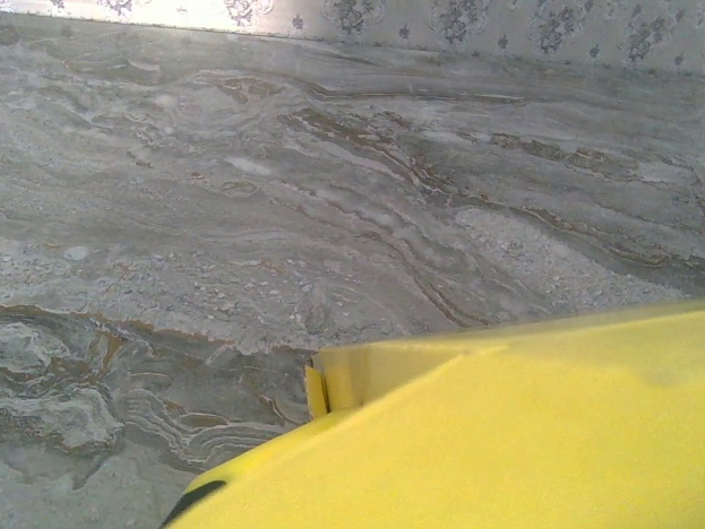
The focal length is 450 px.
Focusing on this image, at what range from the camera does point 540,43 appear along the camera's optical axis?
50.9 centimetres

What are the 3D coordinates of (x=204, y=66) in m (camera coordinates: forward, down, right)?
(0.395, -0.177, -0.132)

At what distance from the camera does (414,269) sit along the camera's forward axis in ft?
0.78

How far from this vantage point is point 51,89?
1.095 ft

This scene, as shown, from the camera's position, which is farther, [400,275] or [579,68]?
[579,68]

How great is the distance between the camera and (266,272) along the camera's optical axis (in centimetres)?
22.2

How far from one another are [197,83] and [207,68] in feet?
0.11

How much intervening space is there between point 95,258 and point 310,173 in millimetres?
135

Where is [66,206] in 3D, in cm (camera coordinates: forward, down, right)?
(24.2, -3.2, -15.6)

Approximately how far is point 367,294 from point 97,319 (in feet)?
0.40

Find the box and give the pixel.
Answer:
(533, 436)

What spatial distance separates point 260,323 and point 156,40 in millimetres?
365

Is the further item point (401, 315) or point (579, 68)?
point (579, 68)

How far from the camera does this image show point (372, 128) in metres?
0.34

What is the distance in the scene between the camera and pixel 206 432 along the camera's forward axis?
16.1 centimetres

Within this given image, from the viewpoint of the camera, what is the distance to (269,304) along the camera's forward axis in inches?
8.21

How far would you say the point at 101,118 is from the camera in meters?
0.31

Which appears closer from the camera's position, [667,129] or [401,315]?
[401,315]
